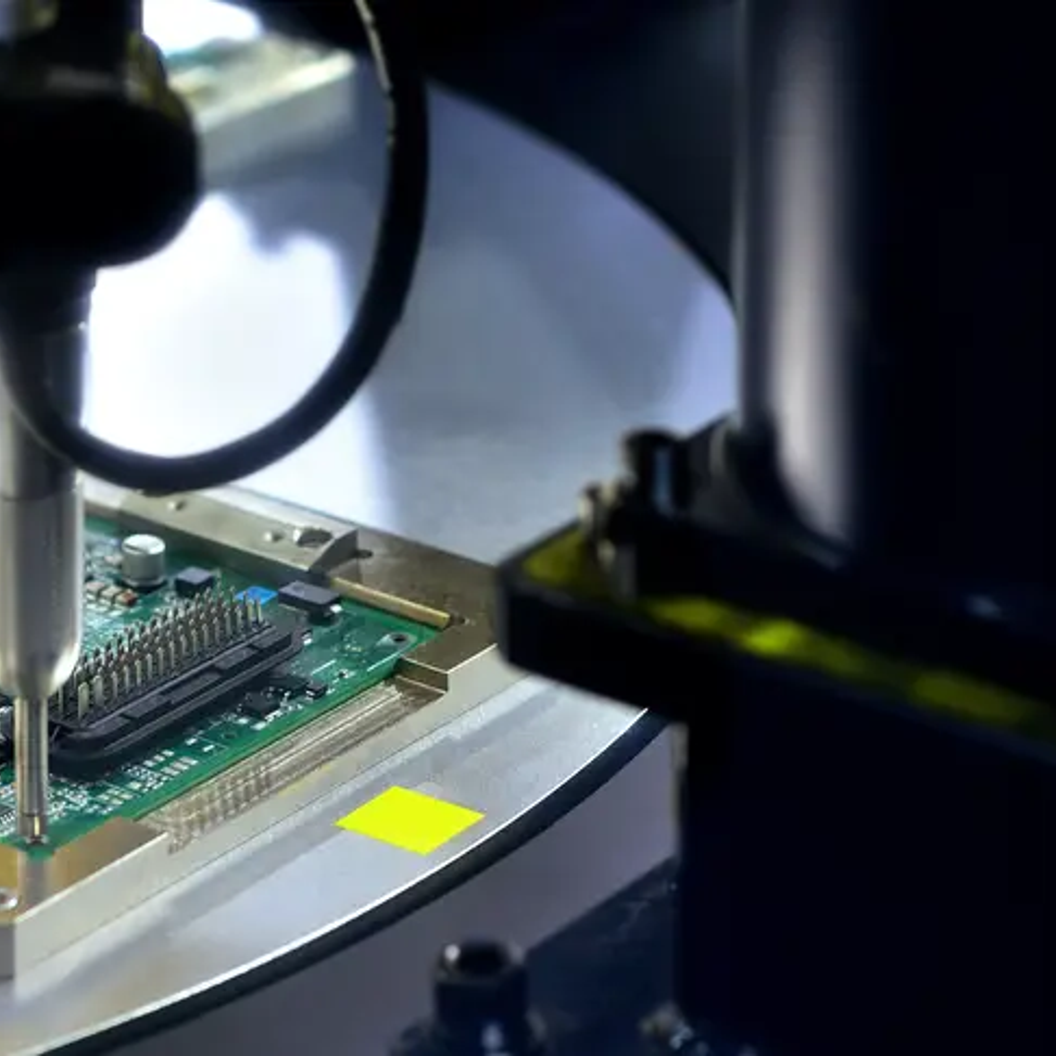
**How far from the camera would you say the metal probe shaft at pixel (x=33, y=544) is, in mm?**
642 mm

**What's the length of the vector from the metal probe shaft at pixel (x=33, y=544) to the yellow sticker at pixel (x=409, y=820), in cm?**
10.6 cm

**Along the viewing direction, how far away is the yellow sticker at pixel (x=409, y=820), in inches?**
28.4 in

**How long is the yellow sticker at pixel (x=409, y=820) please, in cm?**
2.3 cm

